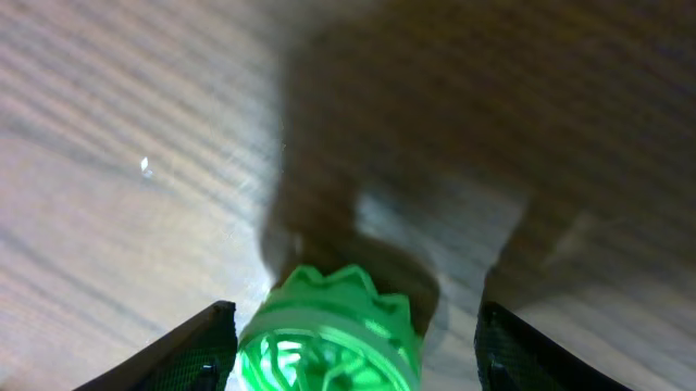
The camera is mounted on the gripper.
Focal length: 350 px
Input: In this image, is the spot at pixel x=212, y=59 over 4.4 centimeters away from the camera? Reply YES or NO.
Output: YES
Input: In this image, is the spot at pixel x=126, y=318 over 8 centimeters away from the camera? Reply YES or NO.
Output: YES
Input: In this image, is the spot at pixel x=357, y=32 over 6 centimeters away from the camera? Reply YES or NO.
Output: YES
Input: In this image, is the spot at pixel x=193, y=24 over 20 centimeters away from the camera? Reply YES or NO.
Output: NO
